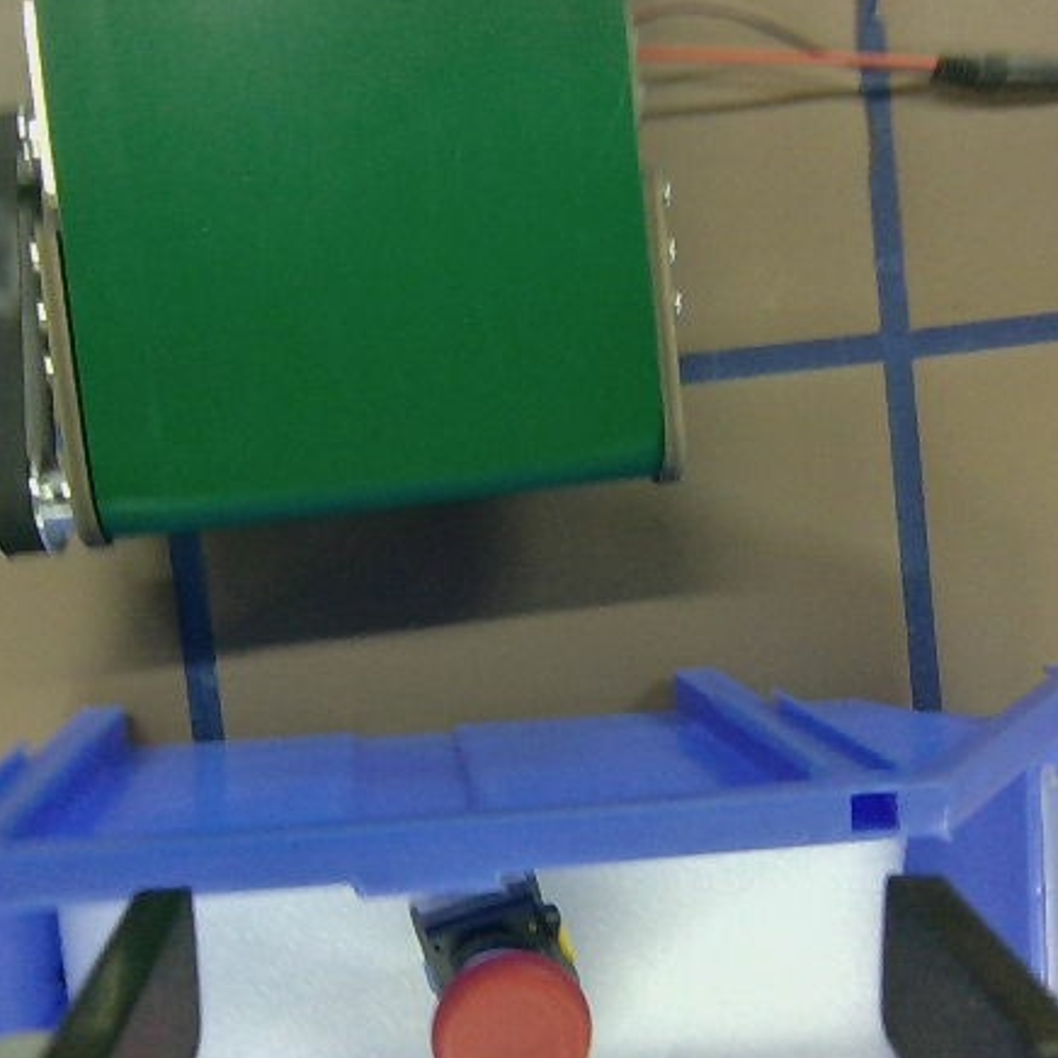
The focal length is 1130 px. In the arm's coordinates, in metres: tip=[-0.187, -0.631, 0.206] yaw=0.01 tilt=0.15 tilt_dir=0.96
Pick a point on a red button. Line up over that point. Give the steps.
Red button: pixel (510, 1022)
Spot straight below the gripper: (432, 687)
Gap right in the image ~ 0.011 m
Gap up in the image ~ -0.069 m
Image right, in the arm's axes = (cos(yaw), sin(yaw)) = (cos(0.01), sin(0.01)) = (1.000, 0.010)
Image up, in the arm's axes = (-sin(yaw), cos(yaw)) = (-0.010, 1.000)
Move = gap right * image right + gap up * image up = 0.011 * (1.000, 0.010) + (-0.069) * (-0.010, 1.000) = (0.012, -0.069) m
Goal = tip + move = (-0.187, -0.631) + (0.012, -0.069) = (-0.175, -0.700) m
Length of the move = sqrt(0.012**2 + (-0.069)**2) = 0.070 m
Already lined up (within 0.02 m)? 0.070 >= 0.02, so no
